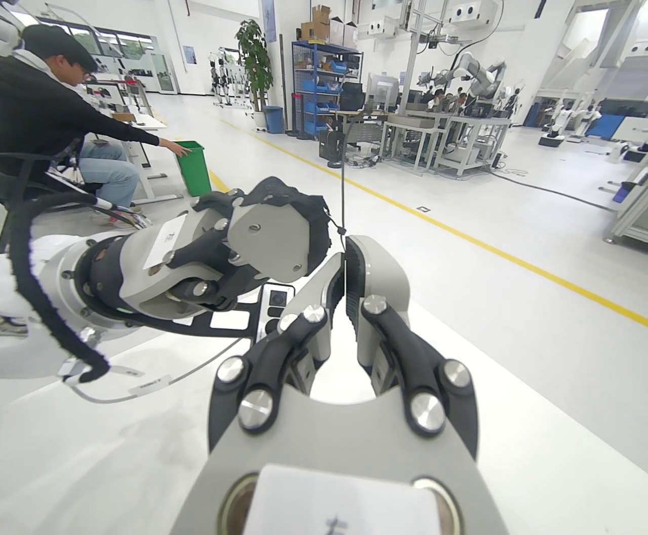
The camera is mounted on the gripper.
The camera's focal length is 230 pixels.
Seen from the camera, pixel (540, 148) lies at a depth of 215 inches.
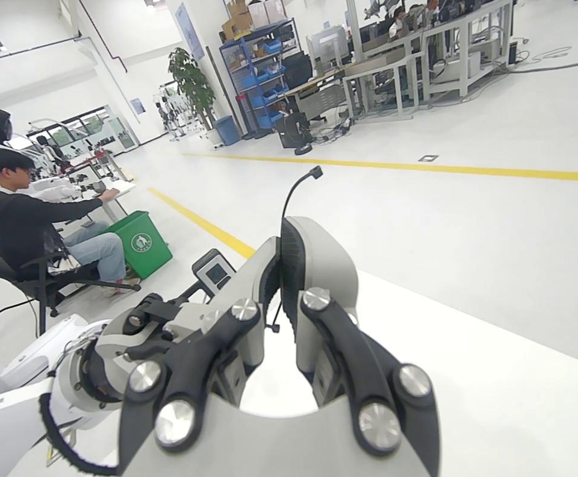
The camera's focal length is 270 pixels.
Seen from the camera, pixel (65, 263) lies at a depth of 66 inches.
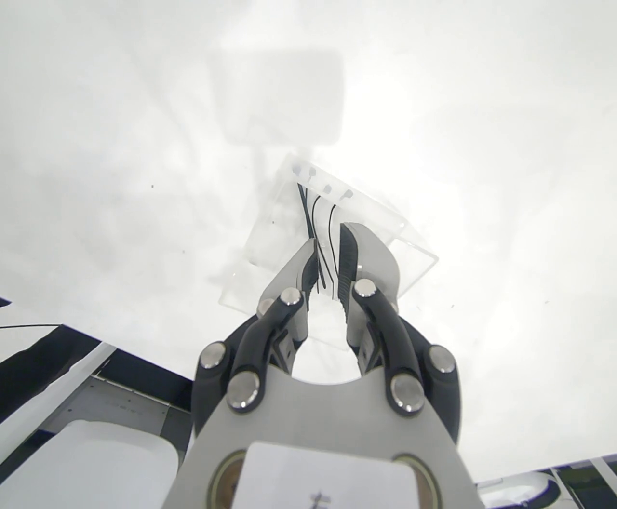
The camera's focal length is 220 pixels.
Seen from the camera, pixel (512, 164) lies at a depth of 5 inches.
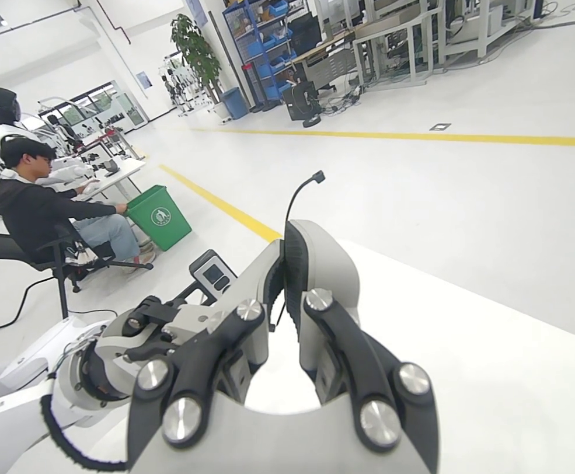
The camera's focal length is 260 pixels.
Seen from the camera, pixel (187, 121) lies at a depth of 239 inches.
